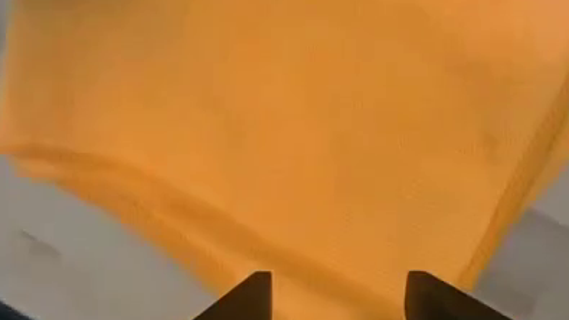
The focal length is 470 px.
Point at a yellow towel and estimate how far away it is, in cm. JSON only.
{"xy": [297, 100], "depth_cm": 18.7}
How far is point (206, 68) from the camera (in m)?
0.192
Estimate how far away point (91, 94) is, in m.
0.204
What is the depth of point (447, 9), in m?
0.167
